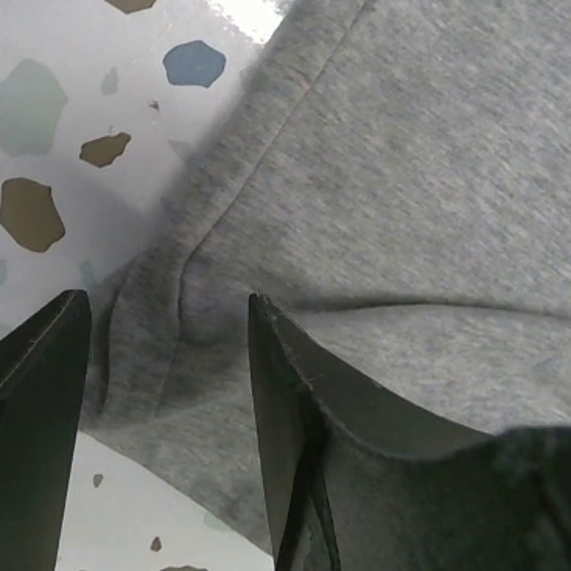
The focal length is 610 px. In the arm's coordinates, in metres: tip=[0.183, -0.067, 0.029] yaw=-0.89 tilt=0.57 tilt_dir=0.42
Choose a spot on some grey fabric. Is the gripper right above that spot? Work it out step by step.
Grey fabric: at (447, 173)
Where the gripper would land: (156, 272)
Offset right in the picture ≈ 0.087 m
Offset up in the picture ≈ 0.025 m
Picture right, in the arm's axes = (cos(yaw), sin(yaw)) = (cos(-0.89), sin(-0.89)) = (0.629, -0.777)
Picture up, in the arm's axes = (-sin(yaw), cos(yaw)) = (0.777, 0.629)
Move = offset right · picture right + offset up · picture up = 0.087 · (0.629, -0.777) + 0.025 · (0.777, 0.629) = (0.074, -0.052) m
Goal = tip + move = (0.183, -0.067) + (0.074, -0.052) = (0.257, -0.119) m
Length of the move = √(0.074² + (-0.052)²) = 0.090 m
Lined up (within 0.02 m)? 0.090 ≥ 0.02, so no
